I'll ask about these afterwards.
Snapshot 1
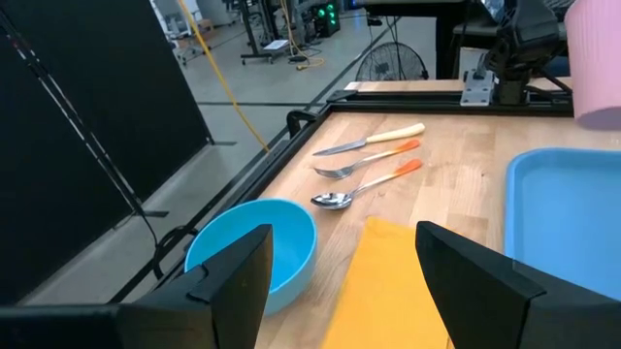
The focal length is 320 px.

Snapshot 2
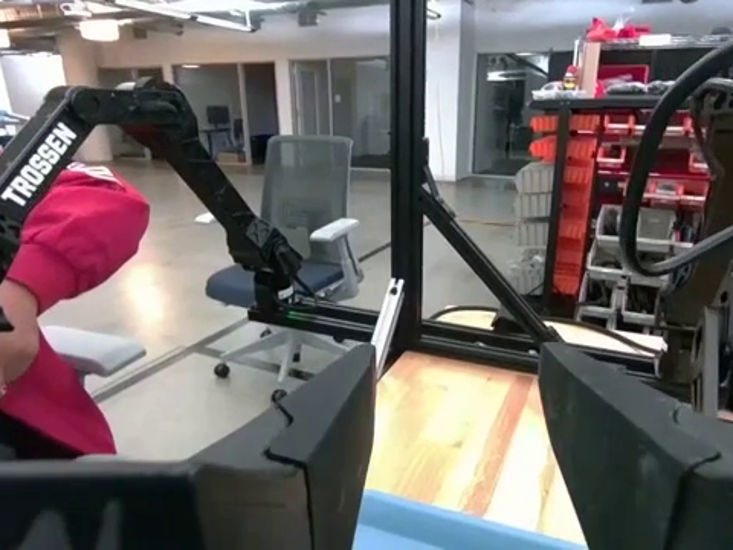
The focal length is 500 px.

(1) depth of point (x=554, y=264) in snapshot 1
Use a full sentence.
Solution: The range from the camera to point (x=554, y=264) in snapshot 1 is 1.1 ft.
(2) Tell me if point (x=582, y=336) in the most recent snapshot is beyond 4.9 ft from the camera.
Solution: Nope.
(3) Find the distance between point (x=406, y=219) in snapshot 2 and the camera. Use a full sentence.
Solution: The estimated depth of point (x=406, y=219) in snapshot 2 from the camera is 2.1 ft.
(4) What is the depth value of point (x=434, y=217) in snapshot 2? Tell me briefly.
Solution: The depth of point (x=434, y=217) in snapshot 2 is 2.1 ft.
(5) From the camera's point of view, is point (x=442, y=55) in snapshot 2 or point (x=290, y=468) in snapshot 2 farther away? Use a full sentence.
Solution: Between point (x=290, y=468) in snapshot 2 and point (x=442, y=55) in snapshot 2, the more distant from the lens is point (x=442, y=55) in snapshot 2.
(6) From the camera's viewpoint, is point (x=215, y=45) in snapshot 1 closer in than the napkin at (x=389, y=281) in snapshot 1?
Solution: Nope.
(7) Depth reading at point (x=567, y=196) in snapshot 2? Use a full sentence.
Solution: Point (x=567, y=196) in snapshot 2 lies at roughly 7.9 ft from the camera.
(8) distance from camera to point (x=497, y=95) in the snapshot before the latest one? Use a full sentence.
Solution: From the lens, point (x=497, y=95) in the snapshot before the latest one is about 1.9 ft away.
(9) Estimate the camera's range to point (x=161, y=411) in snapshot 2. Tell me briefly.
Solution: Point (x=161, y=411) in snapshot 2 is at a depth of 6.7 ft.
